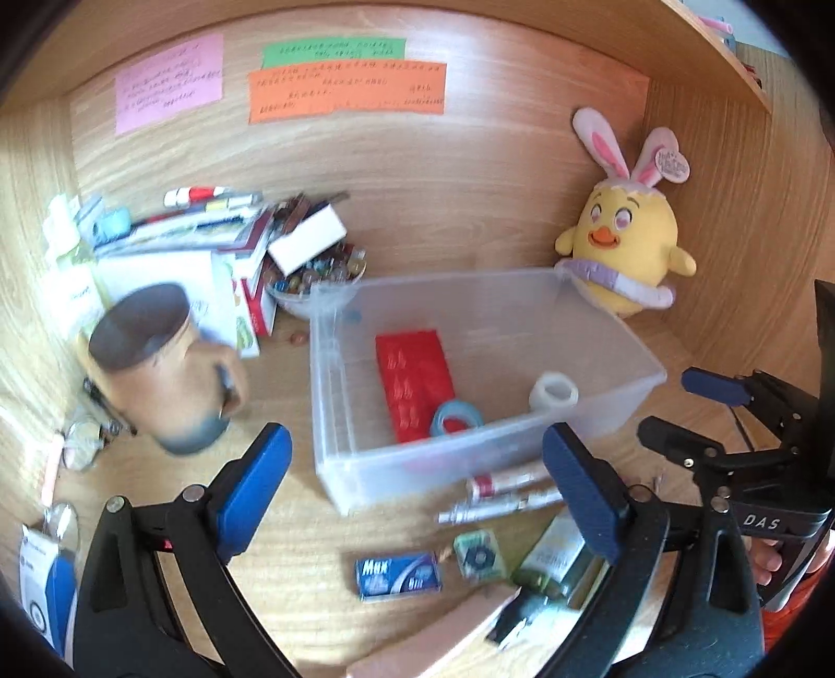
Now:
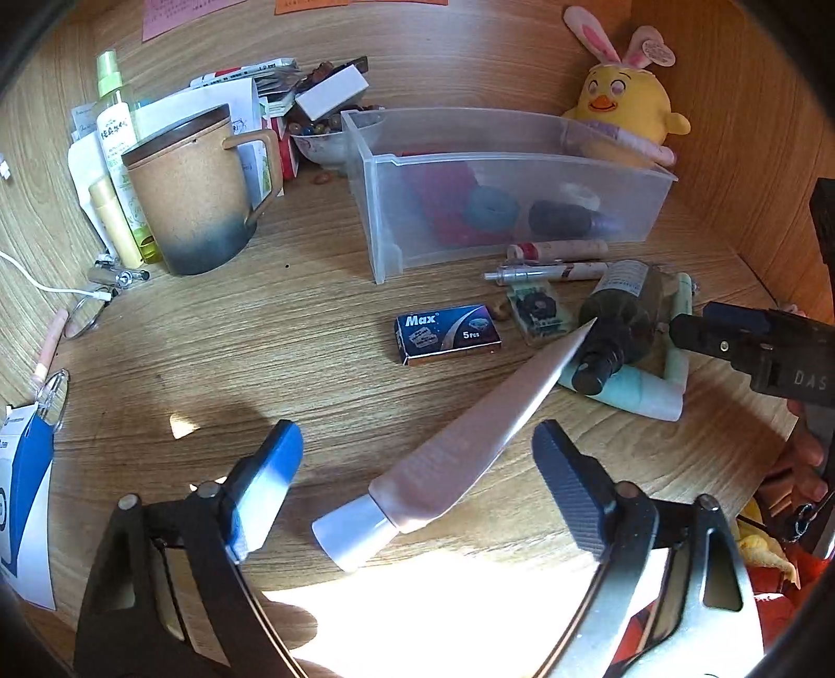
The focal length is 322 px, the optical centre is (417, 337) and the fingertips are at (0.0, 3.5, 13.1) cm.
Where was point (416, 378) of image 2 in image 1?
[370, 609]
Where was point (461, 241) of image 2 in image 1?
[421, 473]
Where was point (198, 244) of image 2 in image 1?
[177, 440]
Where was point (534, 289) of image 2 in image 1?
[479, 539]
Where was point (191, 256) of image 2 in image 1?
[173, 446]
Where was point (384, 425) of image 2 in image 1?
[345, 640]
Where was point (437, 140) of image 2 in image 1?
[413, 312]
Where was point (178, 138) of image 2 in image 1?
[139, 361]
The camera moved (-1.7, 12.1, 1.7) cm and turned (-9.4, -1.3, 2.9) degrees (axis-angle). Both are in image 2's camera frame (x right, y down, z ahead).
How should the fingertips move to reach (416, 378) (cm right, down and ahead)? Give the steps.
In image 1: (370, 609)
Lens distortion: too large to triangulate
Depth by eye ≈ 14.8 cm
Right of the camera = (x - centre x) × depth / focal length = (416 - 417) × 14.8 / 322 = 0.0 cm
Down from the camera = (y - centre y) × depth / focal length = (378 - 337) × 14.8 / 322 = 1.9 cm
From the fingertips = (right, down, depth) - fingertips = (0.0, 1.9, 14.8) - (0.0, 3.5, 13.1) = (0.0, -1.6, 1.7) cm
If I closed now, would that point be between the fingertips? no
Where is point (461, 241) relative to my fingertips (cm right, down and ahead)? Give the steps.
In image 1: (421, 473)
Lens distortion: too large to triangulate
Depth by eye ≈ 18.9 cm
Right of the camera ≈ 2.7 cm
Down from the camera ≈ -5.9 cm
From the fingertips = (right, down, depth) - fingertips = (2.7, -5.9, 18.9) - (0.0, 3.5, 13.1) = (2.7, -9.4, 5.8) cm
If I closed now, would that point be between the fingertips? no
